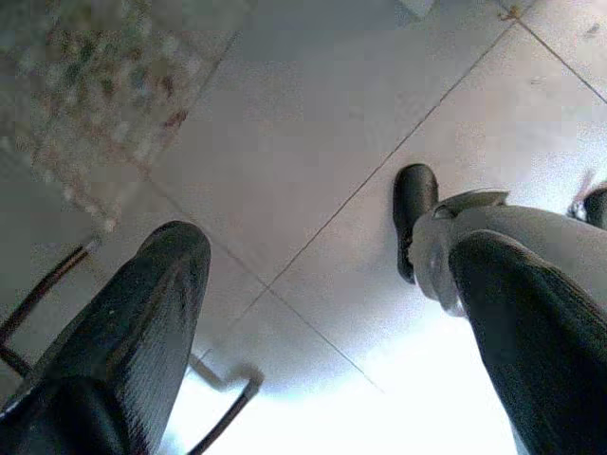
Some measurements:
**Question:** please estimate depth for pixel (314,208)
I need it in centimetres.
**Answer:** 66.9

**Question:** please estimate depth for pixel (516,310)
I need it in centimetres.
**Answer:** 7.6

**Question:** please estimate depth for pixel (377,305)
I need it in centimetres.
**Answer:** 68.9

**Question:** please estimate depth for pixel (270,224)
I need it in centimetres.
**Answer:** 68.8

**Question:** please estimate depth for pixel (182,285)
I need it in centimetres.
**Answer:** 8.0

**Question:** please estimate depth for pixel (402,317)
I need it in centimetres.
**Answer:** 68.8

